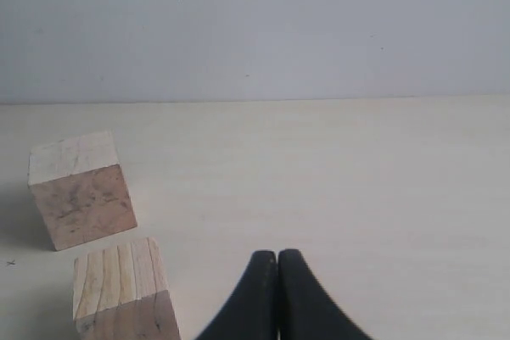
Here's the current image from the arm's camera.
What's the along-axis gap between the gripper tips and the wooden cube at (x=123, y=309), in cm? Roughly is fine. Something like 13 centimeters.
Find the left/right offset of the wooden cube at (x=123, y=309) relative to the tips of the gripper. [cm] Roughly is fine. Best guess: 10 centimeters left.
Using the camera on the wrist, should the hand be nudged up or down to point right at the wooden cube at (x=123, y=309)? Shift down, then it points at the wooden cube at (x=123, y=309).
